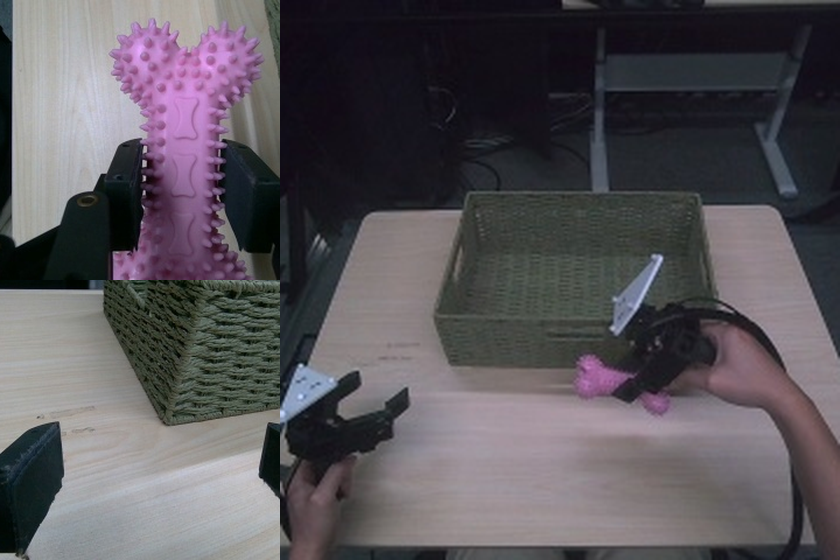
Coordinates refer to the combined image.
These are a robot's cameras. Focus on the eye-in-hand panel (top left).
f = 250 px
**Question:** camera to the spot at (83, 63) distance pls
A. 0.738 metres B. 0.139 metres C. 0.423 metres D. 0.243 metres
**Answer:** D

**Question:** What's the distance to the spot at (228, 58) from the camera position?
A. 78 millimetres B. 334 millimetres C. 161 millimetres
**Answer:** A

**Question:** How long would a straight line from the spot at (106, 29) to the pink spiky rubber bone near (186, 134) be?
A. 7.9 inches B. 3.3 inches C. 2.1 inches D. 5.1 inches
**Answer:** A

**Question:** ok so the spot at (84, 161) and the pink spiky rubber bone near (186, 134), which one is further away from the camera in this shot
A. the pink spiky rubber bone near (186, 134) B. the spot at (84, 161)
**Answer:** B

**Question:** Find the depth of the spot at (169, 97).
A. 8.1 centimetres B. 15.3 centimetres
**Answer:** A

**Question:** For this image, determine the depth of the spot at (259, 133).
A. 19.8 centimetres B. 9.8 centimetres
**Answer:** A

